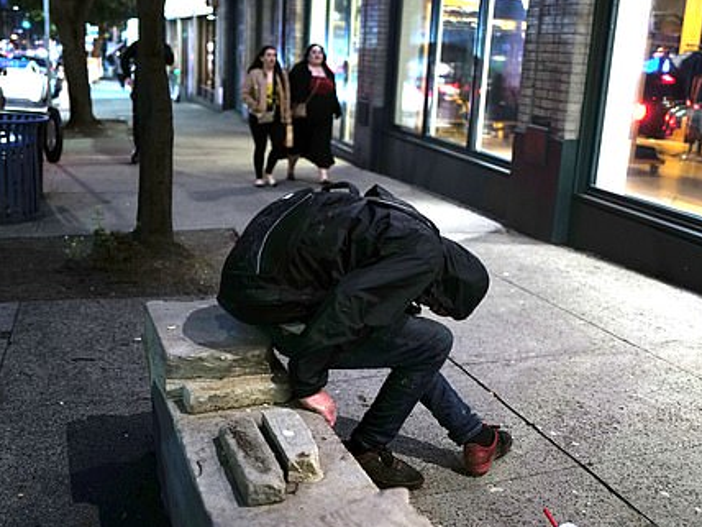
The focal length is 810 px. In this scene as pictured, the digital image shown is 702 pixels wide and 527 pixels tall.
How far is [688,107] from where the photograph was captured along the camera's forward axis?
7.70 metres

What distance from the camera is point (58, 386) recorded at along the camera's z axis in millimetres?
4464

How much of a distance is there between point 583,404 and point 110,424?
96.6 inches

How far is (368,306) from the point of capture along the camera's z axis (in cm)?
283

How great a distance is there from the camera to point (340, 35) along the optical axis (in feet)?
47.8

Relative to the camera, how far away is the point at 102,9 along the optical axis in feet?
104

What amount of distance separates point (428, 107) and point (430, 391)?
791 cm

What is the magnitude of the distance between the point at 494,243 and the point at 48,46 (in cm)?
1044

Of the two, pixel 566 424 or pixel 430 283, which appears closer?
pixel 430 283

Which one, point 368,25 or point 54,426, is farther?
point 368,25

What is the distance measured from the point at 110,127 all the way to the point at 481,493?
15754 millimetres

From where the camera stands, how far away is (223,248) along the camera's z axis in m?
7.26

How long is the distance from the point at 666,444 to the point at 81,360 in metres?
3.25

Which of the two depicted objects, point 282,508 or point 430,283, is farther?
point 430,283

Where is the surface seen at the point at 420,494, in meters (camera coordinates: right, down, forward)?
(0.30, 0.99, 3.51)

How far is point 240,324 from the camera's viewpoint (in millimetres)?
3382

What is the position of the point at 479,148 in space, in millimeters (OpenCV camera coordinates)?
(1542, -1374, 9675)

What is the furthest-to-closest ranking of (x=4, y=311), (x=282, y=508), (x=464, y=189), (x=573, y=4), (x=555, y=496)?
(x=464, y=189), (x=573, y=4), (x=4, y=311), (x=555, y=496), (x=282, y=508)

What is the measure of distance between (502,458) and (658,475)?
694 millimetres

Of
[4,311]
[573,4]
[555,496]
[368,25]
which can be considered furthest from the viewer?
[368,25]

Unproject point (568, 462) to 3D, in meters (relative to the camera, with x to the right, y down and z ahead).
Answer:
(1.01, 0.92, 3.78)

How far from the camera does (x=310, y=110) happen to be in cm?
1031

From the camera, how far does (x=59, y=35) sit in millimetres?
16654
